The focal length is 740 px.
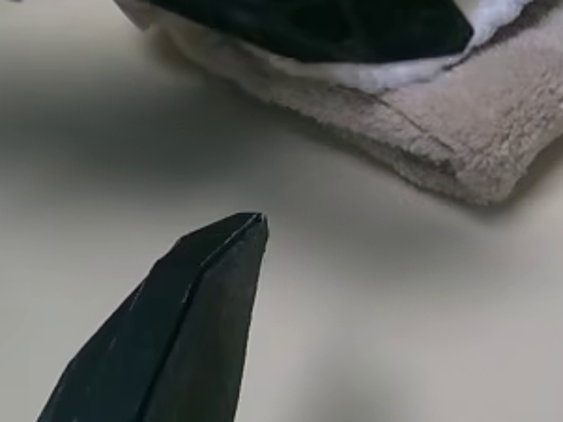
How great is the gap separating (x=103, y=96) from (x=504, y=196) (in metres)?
0.125

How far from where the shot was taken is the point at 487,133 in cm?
16.5

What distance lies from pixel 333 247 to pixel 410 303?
0.025 metres

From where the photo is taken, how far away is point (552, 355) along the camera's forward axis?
6.41 inches

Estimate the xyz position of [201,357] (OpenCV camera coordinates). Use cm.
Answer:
(-1.0, 1.9, 9.7)

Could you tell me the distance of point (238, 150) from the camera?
21.2 centimetres

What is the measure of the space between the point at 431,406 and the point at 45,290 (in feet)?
0.323

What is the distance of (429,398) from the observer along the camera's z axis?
0.161 meters

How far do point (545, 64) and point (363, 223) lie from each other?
0.061 meters

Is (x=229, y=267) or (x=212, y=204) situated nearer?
(x=229, y=267)

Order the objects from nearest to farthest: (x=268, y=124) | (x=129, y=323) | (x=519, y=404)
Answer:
(x=129, y=323) < (x=519, y=404) < (x=268, y=124)

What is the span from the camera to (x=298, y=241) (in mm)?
190

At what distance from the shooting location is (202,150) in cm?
21.4

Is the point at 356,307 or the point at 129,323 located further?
the point at 356,307

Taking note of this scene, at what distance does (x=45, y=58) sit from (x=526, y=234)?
161 mm

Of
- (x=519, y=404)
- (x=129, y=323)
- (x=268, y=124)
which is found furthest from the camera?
(x=268, y=124)

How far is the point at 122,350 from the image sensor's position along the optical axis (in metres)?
0.089

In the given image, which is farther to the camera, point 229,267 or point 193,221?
point 193,221

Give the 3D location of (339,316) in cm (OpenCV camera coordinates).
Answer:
(1.4, 2.5, 17.6)

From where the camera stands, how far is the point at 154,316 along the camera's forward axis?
93 mm

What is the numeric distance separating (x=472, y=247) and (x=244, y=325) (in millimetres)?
86

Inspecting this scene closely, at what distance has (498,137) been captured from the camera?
16.4cm

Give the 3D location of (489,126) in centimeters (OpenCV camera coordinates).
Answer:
(4.8, -1.9, 16.6)
